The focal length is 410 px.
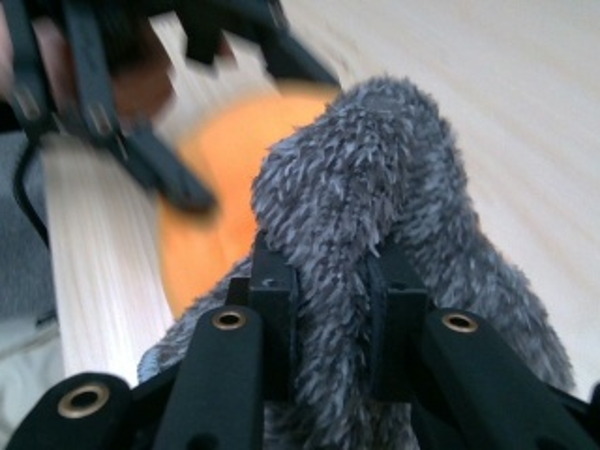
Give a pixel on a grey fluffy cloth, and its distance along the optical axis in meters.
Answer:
(368, 225), 0.078 meters

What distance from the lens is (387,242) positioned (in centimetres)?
8.3

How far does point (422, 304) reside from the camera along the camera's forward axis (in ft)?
0.227

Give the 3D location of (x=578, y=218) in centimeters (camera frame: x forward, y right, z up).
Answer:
(24.4, 16.1, 0.4)

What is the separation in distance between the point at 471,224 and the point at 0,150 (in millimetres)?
1747

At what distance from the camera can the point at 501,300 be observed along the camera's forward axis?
0.087 m

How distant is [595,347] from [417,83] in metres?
0.231

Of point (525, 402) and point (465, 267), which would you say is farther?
point (465, 267)

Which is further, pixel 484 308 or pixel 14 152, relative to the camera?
pixel 14 152

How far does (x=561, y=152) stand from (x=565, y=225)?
0.066m

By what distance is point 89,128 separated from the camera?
13.3 cm

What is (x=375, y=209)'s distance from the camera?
0.258ft

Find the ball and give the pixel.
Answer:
(216, 188)

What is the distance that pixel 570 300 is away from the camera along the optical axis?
0.691 ft

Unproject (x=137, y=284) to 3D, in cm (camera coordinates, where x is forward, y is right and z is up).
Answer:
(22.5, -9.2, -3.3)

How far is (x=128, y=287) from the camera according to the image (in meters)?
0.224

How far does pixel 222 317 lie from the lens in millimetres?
68

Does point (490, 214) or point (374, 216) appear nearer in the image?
point (374, 216)

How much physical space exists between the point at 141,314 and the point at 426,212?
0.175m
